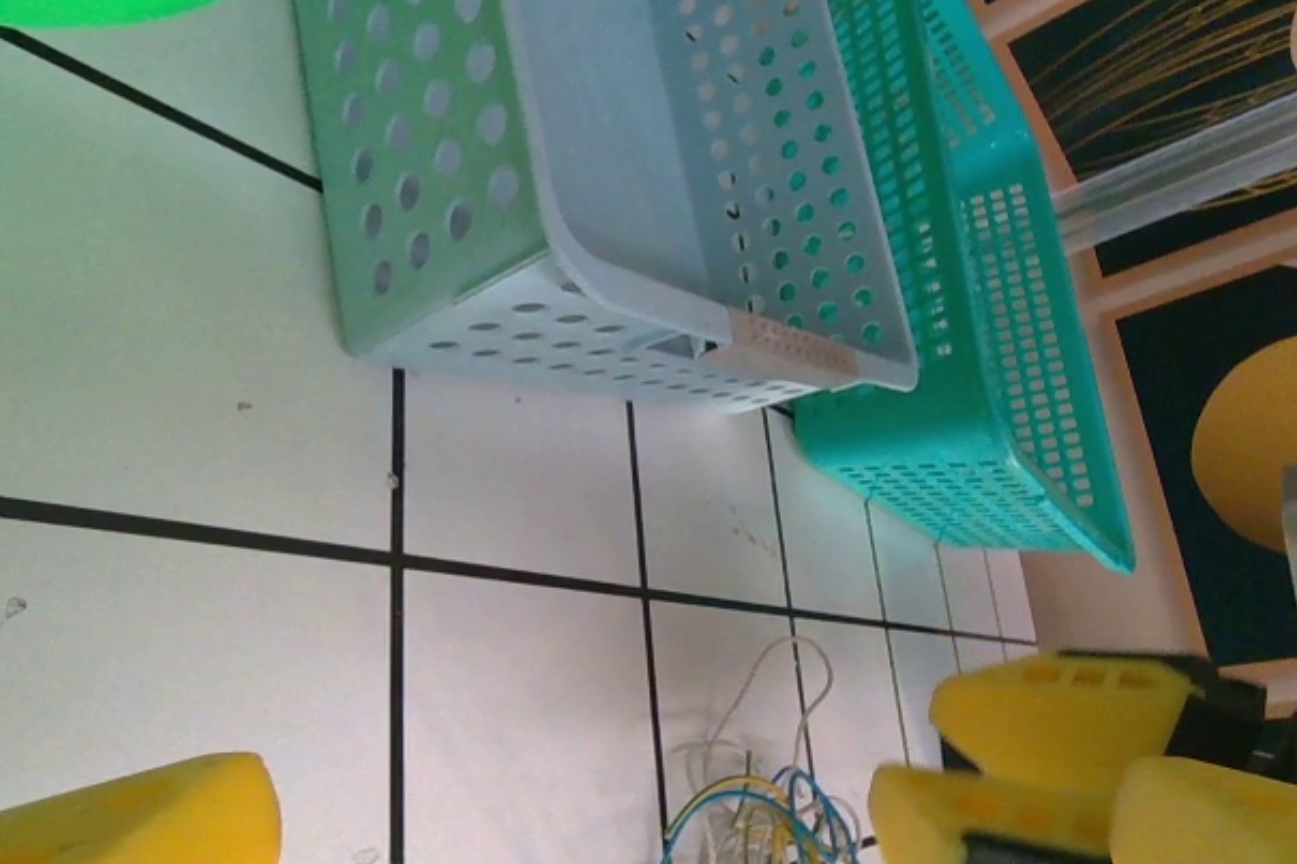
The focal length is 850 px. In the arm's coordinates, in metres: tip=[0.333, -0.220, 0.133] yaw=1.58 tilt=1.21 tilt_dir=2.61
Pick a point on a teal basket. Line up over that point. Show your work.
Teal basket: pixel (991, 457)
Going straight down, the gripper lands at: (163, 846)
Offset right in the image ≈ 0.235 m
Offset up in the image ≈ 0.156 m
Image right, in the arm's axes = (cos(yaw), sin(yaw)) = (cos(1.58), sin(1.58)) = (-0.009, 1.000)
Image up, in the arm's axes = (-sin(yaw), cos(yaw)) = (-1.000, -0.009)
Move = offset right × image right + offset up × image up = 0.235 × (-0.009, 1.000) + 0.156 × (-1.000, -0.009) = (-0.158, 0.234) m
New position = tip + move = (0.333, -0.220) + (-0.158, 0.234) = (0.175, 0.014) m
Length of the move = √((-0.158)² + 0.234²) = 0.282 m
Lined up already (within 0.02 m)? 0.282 ≥ 0.02, so no
